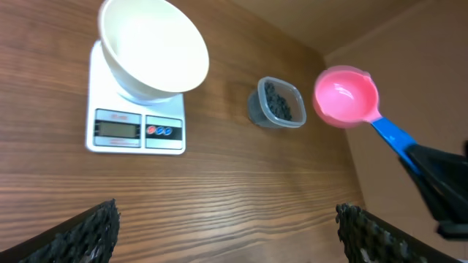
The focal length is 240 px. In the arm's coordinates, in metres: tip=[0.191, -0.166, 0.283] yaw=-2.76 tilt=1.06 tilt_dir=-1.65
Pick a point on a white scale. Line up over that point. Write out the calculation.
White scale: pixel (134, 126)
Spot straight below the gripper: (89, 233)
Error right in the image: about 0.022 m
Error up in the image: about 0.154 m
Image right, in the arm's axes = (cos(yaw), sin(yaw)) = (cos(-2.76), sin(-2.76)) = (-0.928, -0.372)
Image up, in the arm's axes = (-sin(yaw), cos(yaw)) = (0.372, -0.928)
Move = error right * image right + error up * image up = 0.022 * (-0.928, -0.372) + 0.154 * (0.372, -0.928) = (0.037, -0.151) m
Goal = tip + move = (0.191, -0.166) + (0.037, -0.151) = (0.228, -0.317) m
Length of the move = sqrt(0.037^2 + (-0.151)^2) = 0.155 m
Already lined up (within 0.02 m)? 0.155 >= 0.02, so no
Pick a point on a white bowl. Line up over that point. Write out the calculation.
White bowl: pixel (155, 50)
Spot straight below the gripper: (89, 233)
Error right in the image: about 0.024 m
Error up in the image: about 0.294 m
Image right, in the arm's axes = (cos(yaw), sin(yaw)) = (cos(-2.76), sin(-2.76)) = (-0.928, -0.372)
Image up, in the arm's axes = (-sin(yaw), cos(yaw)) = (0.372, -0.928)
Move = error right * image right + error up * image up = 0.024 * (-0.928, -0.372) + 0.294 * (0.372, -0.928) = (0.087, -0.282) m
Goal = tip + move = (0.191, -0.166) + (0.087, -0.282) = (0.278, -0.448) m
Length of the move = sqrt(0.087^2 + (-0.282)^2) = 0.295 m
Already lined up (within 0.02 m)? 0.295 >= 0.02, so no
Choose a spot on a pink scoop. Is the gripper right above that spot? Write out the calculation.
Pink scoop: pixel (345, 93)
Spot straight below the gripper: (89, 233)
Error right in the image: about 0.204 m
Error up in the image: about 0.166 m
Image right, in the arm's axes = (cos(yaw), sin(yaw)) = (cos(-2.76), sin(-2.76)) = (-0.928, -0.372)
Image up, in the arm's axes = (-sin(yaw), cos(yaw)) = (0.372, -0.928)
Move = error right * image right + error up * image up = 0.204 * (-0.928, -0.372) + 0.166 * (0.372, -0.928) = (-0.128, -0.230) m
Goal = tip + move = (0.191, -0.166) + (-0.128, -0.230) = (0.063, -0.396) m
Length of the move = sqrt((-0.128)^2 + (-0.230)^2) = 0.263 m
Lined up (within 0.02 m)? 0.263 >= 0.02, so no
